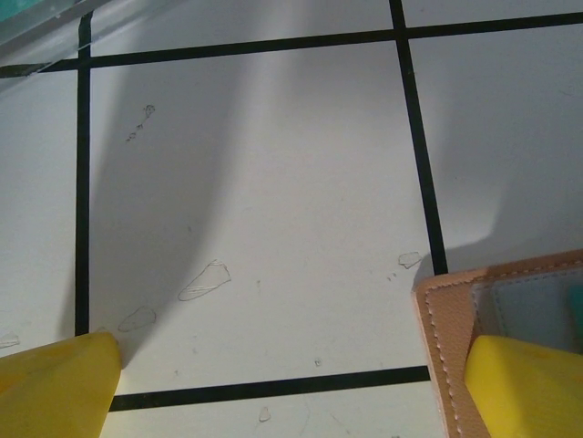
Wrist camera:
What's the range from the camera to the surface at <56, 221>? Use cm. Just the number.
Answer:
10.3
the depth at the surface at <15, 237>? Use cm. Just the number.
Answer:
10.2
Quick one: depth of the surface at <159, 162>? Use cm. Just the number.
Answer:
10.6
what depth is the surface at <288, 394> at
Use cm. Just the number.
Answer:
9.4
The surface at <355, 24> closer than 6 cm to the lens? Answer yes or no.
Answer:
no
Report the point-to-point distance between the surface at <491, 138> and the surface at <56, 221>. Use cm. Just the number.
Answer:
13.0
